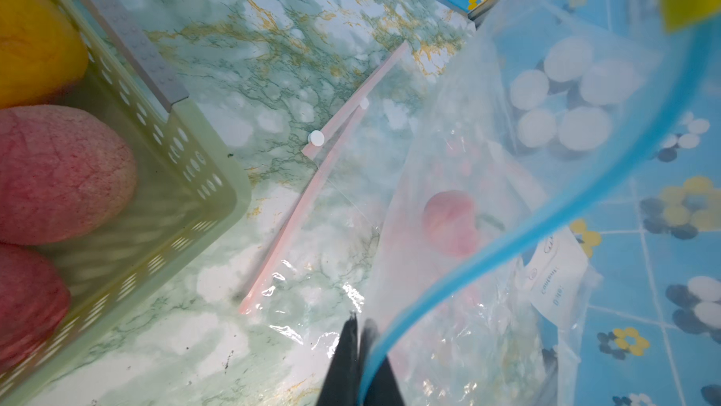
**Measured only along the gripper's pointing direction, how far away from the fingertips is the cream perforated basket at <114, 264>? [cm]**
~7.1 cm.

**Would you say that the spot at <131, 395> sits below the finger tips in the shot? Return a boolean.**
True.

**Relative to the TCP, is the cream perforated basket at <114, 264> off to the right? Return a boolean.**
False

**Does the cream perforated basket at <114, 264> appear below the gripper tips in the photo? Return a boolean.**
False.

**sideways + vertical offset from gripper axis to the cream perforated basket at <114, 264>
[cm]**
Left 15.8 cm / down 3.5 cm.

